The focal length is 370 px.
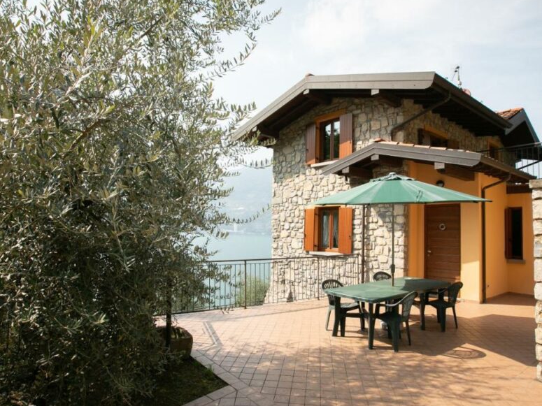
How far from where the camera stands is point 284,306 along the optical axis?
777 centimetres

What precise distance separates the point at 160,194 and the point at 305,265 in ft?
27.8

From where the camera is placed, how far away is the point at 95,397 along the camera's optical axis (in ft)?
7.50

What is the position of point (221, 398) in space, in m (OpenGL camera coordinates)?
(-0.45, -1.81, -3.40)

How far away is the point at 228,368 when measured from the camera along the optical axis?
4.13 metres

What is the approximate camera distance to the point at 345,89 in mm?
9251

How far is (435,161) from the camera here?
22.3ft

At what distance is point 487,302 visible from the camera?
7.85 meters

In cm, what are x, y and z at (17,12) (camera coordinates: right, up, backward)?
(-155, 117, -239)

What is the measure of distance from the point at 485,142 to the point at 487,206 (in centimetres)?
407

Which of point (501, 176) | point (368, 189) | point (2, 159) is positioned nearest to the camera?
point (2, 159)

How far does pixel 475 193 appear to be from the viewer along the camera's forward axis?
26.0 feet

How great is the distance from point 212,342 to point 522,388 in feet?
12.1

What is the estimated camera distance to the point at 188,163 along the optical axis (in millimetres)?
2221

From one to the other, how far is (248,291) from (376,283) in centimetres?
673

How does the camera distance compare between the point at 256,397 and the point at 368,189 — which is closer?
the point at 256,397

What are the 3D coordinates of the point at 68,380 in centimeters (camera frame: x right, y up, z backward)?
(-114, -100, -212)

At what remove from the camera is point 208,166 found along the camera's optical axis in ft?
7.60

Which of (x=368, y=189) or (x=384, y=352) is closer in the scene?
(x=384, y=352)

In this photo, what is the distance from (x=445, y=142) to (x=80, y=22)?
9.94 metres

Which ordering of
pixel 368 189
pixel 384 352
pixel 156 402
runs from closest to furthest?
1. pixel 156 402
2. pixel 384 352
3. pixel 368 189

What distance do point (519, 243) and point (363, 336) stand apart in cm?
643

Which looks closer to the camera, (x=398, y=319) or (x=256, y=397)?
(x=256, y=397)
